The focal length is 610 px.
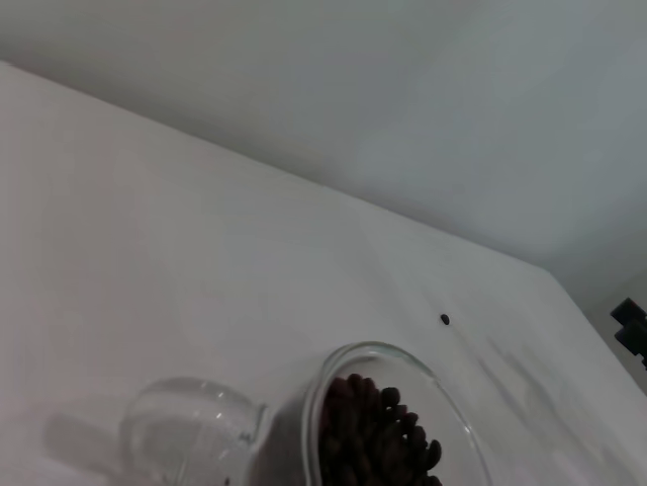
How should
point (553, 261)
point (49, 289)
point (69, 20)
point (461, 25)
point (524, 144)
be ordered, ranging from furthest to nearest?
point (553, 261), point (524, 144), point (461, 25), point (69, 20), point (49, 289)

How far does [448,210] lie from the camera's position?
0.66 meters

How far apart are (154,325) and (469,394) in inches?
10.32

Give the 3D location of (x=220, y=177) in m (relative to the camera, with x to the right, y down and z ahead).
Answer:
(-0.064, -0.045, 0.411)

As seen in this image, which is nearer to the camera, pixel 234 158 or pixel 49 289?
pixel 49 289

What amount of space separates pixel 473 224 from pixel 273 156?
0.998ft

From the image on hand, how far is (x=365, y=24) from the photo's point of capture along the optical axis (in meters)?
0.43

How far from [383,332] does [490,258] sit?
343mm

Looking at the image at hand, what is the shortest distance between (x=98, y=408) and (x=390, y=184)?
15.83 inches

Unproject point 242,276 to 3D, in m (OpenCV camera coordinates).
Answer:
(-0.042, 0.018, 0.350)

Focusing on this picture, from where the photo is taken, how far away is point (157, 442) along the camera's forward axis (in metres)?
0.24

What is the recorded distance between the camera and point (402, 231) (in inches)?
22.89

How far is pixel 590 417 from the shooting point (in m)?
0.59

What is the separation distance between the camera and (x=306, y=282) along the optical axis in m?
0.39

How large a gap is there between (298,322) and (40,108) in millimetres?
180

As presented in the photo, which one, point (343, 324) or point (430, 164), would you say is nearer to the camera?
point (343, 324)

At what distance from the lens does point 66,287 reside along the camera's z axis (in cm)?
25.7

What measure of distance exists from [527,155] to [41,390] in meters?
0.54

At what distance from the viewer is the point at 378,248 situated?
0.51 metres

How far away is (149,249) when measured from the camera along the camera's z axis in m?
0.31

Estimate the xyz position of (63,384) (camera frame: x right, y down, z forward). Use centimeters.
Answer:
(-9.2, 5.0, 22.6)

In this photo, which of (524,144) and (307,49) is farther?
(524,144)

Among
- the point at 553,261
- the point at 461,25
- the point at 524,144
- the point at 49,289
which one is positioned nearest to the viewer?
the point at 49,289
